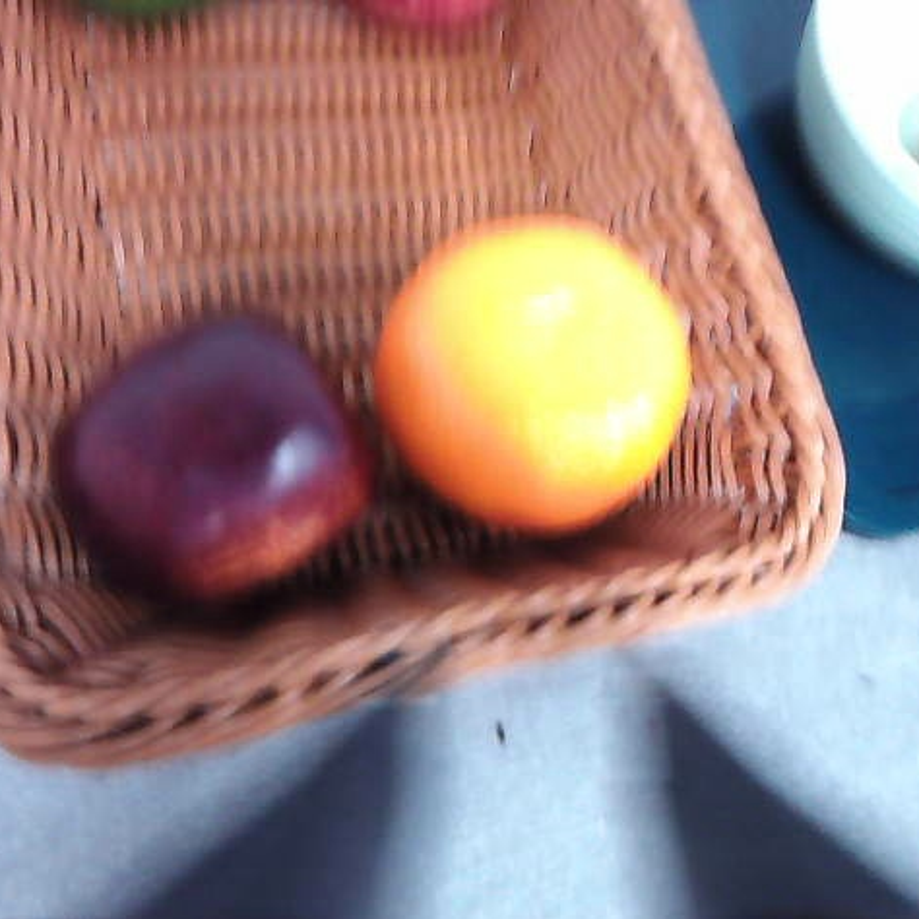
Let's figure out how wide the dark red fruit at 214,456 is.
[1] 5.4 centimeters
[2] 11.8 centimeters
1
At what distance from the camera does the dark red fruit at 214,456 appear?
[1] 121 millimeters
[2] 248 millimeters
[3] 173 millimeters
3
